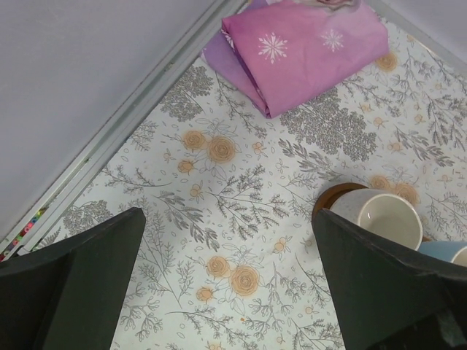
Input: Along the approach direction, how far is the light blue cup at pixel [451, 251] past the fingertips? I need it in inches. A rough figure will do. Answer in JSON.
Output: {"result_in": 2}
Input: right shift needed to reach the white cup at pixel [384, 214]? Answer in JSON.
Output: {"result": true}
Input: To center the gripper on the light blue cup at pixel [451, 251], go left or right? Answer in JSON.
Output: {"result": "right"}
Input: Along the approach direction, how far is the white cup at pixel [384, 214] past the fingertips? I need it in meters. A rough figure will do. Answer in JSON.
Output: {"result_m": 0.11}
